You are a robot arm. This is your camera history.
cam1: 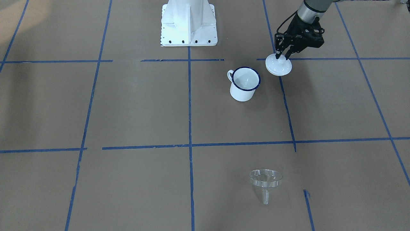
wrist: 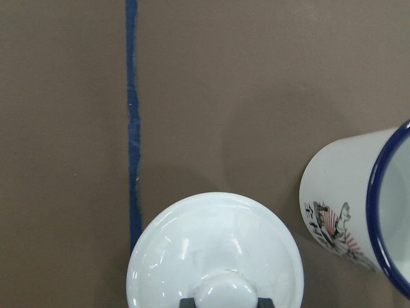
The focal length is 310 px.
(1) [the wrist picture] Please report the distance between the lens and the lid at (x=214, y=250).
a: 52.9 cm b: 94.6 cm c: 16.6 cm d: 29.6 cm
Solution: c: 16.6 cm
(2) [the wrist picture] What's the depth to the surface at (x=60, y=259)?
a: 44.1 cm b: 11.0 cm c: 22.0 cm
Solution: c: 22.0 cm
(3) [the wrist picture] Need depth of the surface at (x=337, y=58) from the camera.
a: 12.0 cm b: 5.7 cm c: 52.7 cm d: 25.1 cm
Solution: d: 25.1 cm
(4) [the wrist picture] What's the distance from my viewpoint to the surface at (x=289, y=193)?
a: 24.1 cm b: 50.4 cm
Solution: a: 24.1 cm
